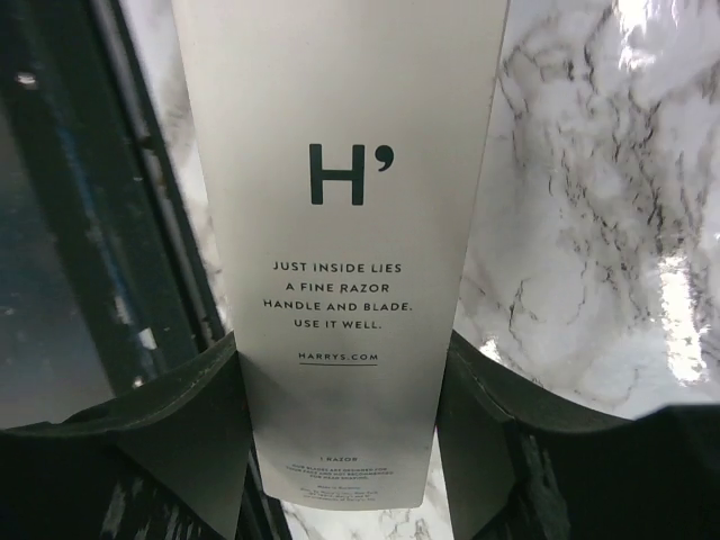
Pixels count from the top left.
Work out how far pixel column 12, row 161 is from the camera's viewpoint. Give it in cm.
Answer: 35.4 cm
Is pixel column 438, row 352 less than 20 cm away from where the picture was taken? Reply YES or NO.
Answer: YES
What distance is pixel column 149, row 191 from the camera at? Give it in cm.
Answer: 30.1 cm
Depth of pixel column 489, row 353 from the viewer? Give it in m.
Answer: 0.218 m
